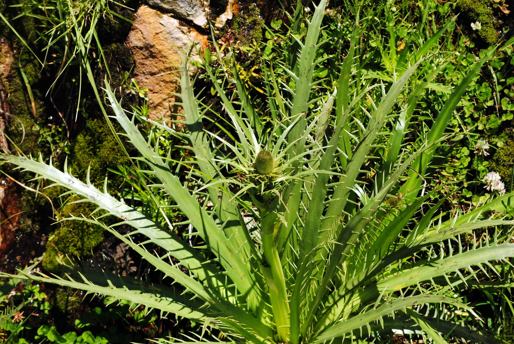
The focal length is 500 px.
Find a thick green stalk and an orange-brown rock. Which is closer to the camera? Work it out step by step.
Thick green stalk: at (275, 278), depth ≈ 41.1 cm
Orange-brown rock: at (160, 57), depth ≈ 57.6 cm
Comparison: 41.1 < 57.6
Closer to the camera: thick green stalk
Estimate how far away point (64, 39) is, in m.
0.560
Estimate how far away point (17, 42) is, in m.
0.578
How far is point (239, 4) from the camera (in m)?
0.591
